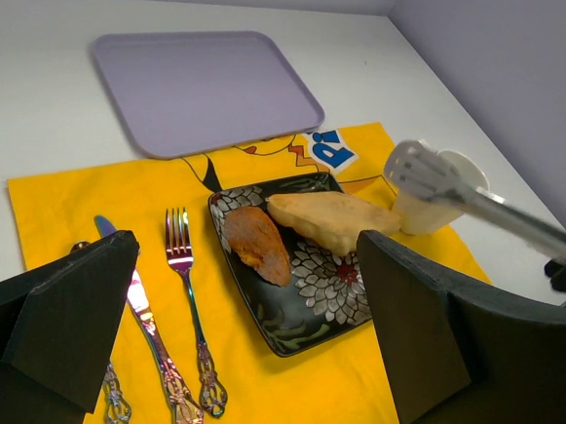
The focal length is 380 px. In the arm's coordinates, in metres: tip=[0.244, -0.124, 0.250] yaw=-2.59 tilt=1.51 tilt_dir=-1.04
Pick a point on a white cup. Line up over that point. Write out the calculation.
White cup: pixel (423, 218)
Spot straight below the gripper: (159, 365)
Offset right in the image ≈ 0.311 m
Offset up in the image ≈ 0.193 m
Image right, in the arm's axes = (cos(yaw), sin(yaw)) = (cos(-2.59), sin(-2.59)) = (-0.852, -0.524)
Image up, in the arm's axes = (-sin(yaw), cos(yaw)) = (0.524, -0.852)
Move = offset right * image right + offset up * image up = 0.311 * (-0.852, -0.524) + 0.193 * (0.524, -0.852) = (-0.164, -0.327) m
Target = tip + move = (0.244, -0.124) + (-0.164, -0.327) = (0.080, -0.451) m
Distance to move = sqrt((-0.164)^2 + (-0.327)^2) = 0.366 m
Lined up to begin with (within 0.02 m)? 0.366 >= 0.02, so no
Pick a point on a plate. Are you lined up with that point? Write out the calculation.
Plate: pixel (320, 306)
Spot straight below the gripper: (159, 365)
Offset right in the image ≈ 0.165 m
Offset up in the image ≈ 0.071 m
Image right, in the arm's axes = (cos(yaw), sin(yaw)) = (cos(-2.59), sin(-2.59)) = (-0.852, -0.524)
Image up, in the arm's axes = (-sin(yaw), cos(yaw)) = (0.524, -0.852)
Move = offset right * image right + offset up * image up = 0.165 * (-0.852, -0.524) + 0.071 * (0.524, -0.852) = (-0.103, -0.147) m
Target = tip + move = (0.244, -0.124) + (-0.103, -0.147) = (0.141, -0.271) m
Distance to move = sqrt((-0.103)^2 + (-0.147)^2) = 0.179 m
Lined up (within 0.02 m)? 0.179 >= 0.02, so no
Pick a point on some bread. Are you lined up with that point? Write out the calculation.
Bread: pixel (331, 218)
Spot straight below the gripper: (159, 365)
Offset right in the image ≈ 0.163 m
Offset up in the image ≈ 0.156 m
Image right, in the arm's axes = (cos(yaw), sin(yaw)) = (cos(-2.59), sin(-2.59)) = (-0.852, -0.524)
Image up, in the arm's axes = (-sin(yaw), cos(yaw)) = (0.524, -0.852)
Move = offset right * image right + offset up * image up = 0.163 * (-0.852, -0.524) + 0.156 * (0.524, -0.852) = (-0.057, -0.218) m
Target = tip + move = (0.244, -0.124) + (-0.057, -0.218) = (0.187, -0.342) m
Distance to move = sqrt((-0.057)^2 + (-0.218)^2) = 0.225 m
Lined up (within 0.02 m)? 0.225 >= 0.02, so no
